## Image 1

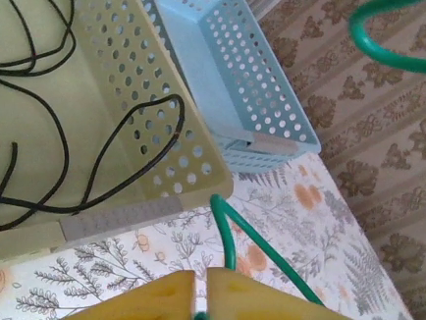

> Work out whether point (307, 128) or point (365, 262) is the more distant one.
Point (365, 262) is the more distant one.
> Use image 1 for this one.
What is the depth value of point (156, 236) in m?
About 0.314 meters.
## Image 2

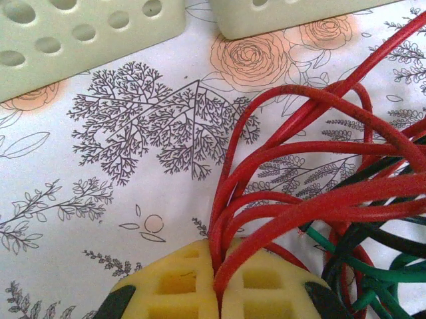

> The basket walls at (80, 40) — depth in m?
Roughly 0.105 meters.
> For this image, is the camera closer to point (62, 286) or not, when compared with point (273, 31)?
yes
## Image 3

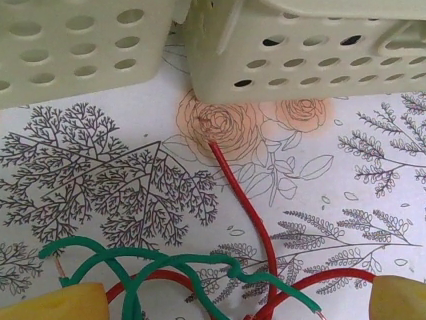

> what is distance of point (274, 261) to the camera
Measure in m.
It's 0.155 meters away.
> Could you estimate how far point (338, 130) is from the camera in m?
I'd estimate 0.186 meters.
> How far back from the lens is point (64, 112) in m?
Roughly 0.159 meters.
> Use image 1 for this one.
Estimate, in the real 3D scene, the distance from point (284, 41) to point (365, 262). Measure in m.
It's about 0.435 meters.
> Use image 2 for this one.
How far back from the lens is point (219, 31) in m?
Maybe 0.131 meters.
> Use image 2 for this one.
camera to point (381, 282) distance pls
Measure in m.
Depth: 0.080 meters.
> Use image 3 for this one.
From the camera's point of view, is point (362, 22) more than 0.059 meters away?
yes
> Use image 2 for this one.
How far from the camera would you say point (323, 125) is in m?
It's 0.113 meters away.
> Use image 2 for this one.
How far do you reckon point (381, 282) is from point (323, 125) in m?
My estimate is 0.063 meters.
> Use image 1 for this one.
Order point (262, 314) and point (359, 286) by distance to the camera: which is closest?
Should be point (262, 314).
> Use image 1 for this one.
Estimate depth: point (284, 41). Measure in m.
0.760 meters from the camera.
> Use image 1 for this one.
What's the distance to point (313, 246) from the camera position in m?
Estimated at 0.490 meters.
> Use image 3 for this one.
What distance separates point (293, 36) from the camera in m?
Point (293, 36) sits about 0.120 meters away.
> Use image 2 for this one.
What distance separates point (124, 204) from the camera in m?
About 0.104 meters.
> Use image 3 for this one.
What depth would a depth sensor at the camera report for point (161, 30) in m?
0.131 meters, roughly.
